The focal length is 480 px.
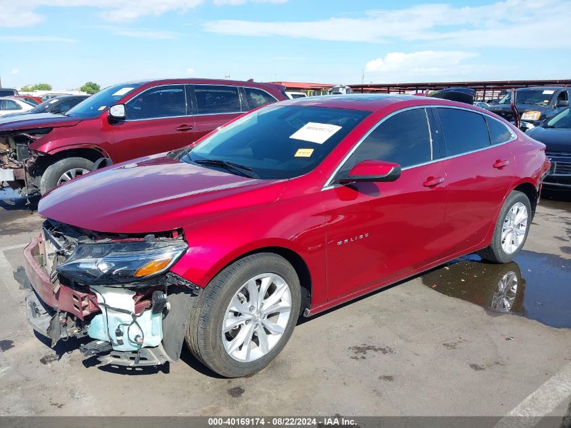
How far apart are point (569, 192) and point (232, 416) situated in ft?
28.0

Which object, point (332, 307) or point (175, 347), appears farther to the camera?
point (332, 307)

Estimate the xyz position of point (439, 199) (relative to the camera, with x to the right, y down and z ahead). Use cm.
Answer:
(124, -12, 388)

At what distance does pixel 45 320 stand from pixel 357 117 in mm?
2494

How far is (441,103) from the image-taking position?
4.25 m

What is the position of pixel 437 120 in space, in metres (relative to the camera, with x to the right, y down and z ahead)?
(1.29, -0.80, 4.09)

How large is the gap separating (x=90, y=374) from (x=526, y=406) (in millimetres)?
2639

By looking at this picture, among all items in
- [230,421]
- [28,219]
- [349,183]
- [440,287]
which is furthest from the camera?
[28,219]

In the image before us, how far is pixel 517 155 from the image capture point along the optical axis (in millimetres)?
4730

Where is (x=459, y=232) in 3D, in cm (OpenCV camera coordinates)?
(153, 17, 422)

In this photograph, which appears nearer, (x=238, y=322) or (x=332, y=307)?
(x=238, y=322)

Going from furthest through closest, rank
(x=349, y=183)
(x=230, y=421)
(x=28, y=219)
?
1. (x=28, y=219)
2. (x=349, y=183)
3. (x=230, y=421)

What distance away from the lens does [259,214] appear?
2.86 m

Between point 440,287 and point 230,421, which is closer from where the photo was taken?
point 230,421

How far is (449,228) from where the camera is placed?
4.08 meters

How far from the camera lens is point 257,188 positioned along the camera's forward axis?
2.99 meters

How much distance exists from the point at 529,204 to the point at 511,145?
757 mm

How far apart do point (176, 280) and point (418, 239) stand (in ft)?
6.80

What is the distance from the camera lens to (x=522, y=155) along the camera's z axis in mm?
4781

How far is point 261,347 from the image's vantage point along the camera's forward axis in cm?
304

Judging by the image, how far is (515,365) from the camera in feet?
10.6

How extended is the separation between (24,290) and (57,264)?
1.62 m

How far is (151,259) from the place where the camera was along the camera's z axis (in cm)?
250
